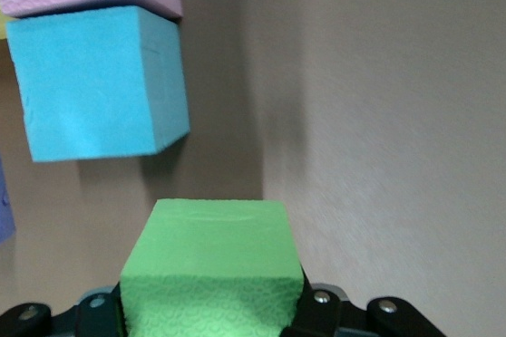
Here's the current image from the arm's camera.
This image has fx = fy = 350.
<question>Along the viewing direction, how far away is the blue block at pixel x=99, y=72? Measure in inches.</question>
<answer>5.7 inches</answer>
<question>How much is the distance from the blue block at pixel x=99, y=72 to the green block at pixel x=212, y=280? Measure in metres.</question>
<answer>0.094 metres</answer>
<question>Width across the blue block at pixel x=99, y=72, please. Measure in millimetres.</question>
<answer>77 millimetres</answer>
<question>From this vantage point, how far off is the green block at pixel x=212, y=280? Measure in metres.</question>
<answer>0.114 metres</answer>
